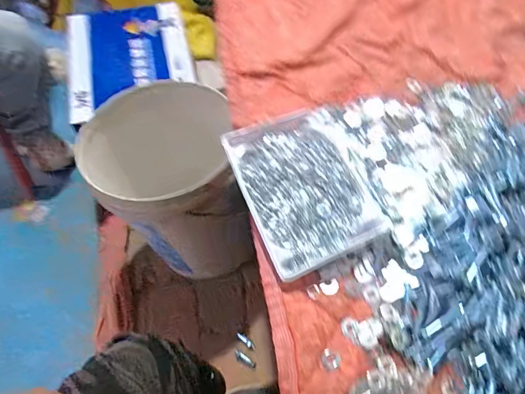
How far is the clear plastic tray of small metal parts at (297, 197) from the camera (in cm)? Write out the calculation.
Opposite edges: (275, 121), (338, 262)
Real size ≈ 21.6 cm
Size in pixels = sqrt((338 - 275)^2 + (262 - 121)^2) = 154 px
Focal length ≈ 390 px
Depth = focal length * real size / size in pixels = 390 * 21.6 / 154 = 54.7 cm
